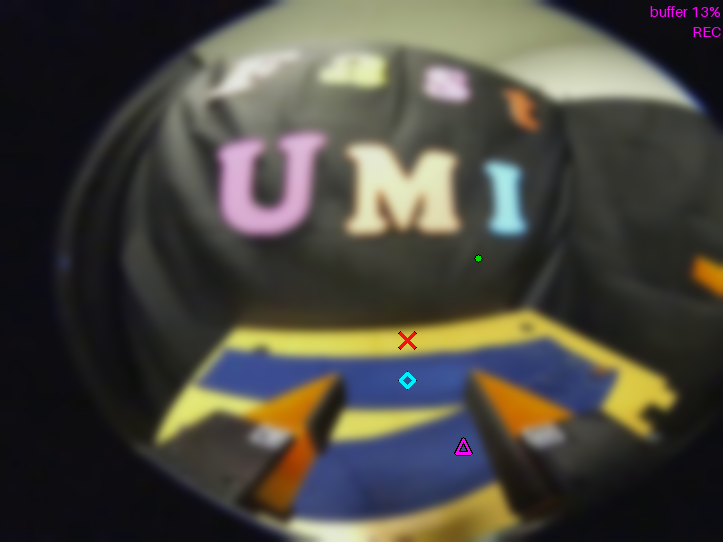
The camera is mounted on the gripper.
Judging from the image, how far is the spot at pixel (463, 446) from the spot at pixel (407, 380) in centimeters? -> 20.5 centimetres
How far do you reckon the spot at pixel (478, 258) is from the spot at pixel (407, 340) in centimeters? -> 39.2 centimetres
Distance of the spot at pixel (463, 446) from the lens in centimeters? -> 23.5 centimetres
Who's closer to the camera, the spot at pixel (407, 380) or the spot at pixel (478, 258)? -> The spot at pixel (407, 380)
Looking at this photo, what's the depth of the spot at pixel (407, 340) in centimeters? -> 63.3 centimetres
